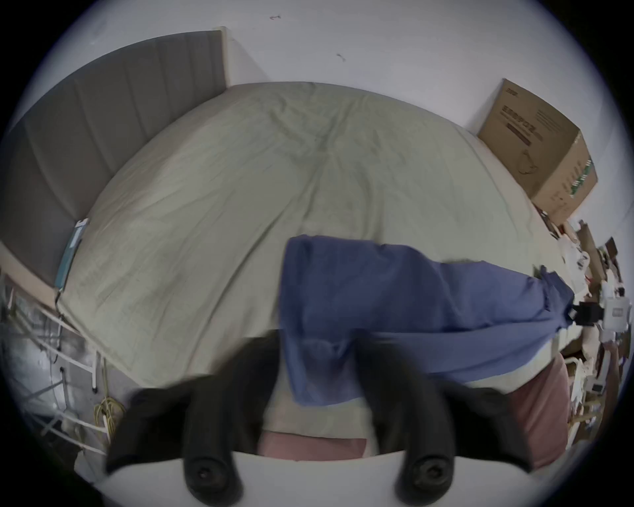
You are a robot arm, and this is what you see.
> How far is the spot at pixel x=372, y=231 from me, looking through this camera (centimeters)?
About 21.6 cm.
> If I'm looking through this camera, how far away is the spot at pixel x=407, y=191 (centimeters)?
About 26.4 cm.
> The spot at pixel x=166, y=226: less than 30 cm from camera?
Yes.
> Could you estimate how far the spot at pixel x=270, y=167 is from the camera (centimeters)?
About 26.0 cm.
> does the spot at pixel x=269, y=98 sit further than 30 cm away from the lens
Yes.
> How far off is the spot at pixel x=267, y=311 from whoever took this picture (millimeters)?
About 158 mm.
